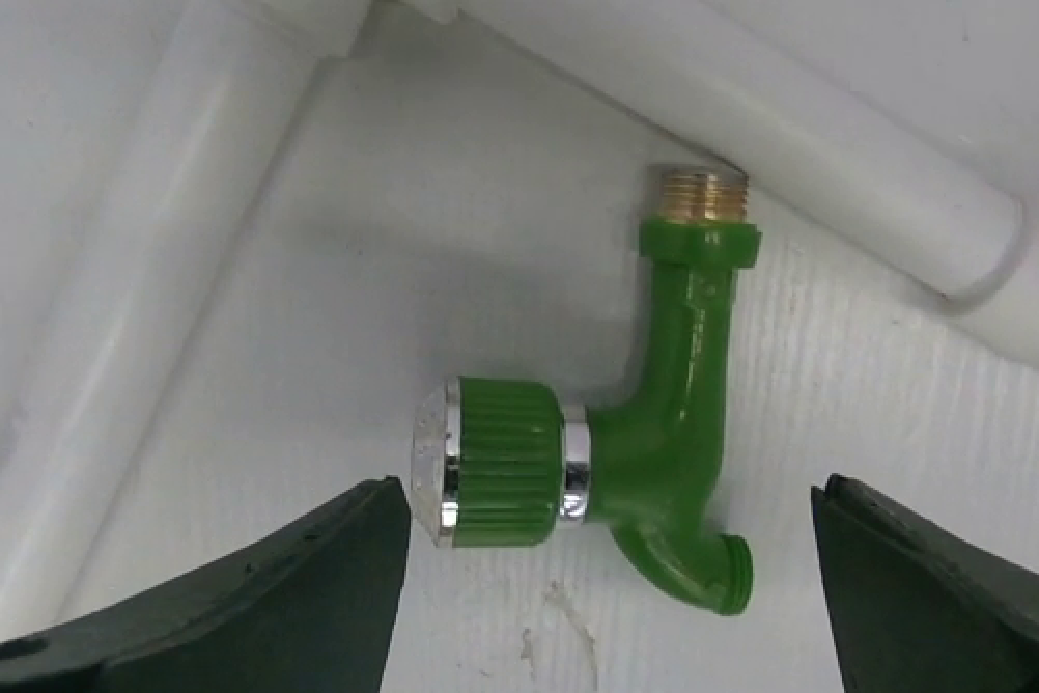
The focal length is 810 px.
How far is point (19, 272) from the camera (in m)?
0.184
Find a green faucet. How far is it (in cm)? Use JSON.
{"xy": [511, 463], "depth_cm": 17.2}
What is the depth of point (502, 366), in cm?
19.4
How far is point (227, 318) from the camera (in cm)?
18.8
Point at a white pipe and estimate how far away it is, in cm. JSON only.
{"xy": [220, 104], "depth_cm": 16.1}
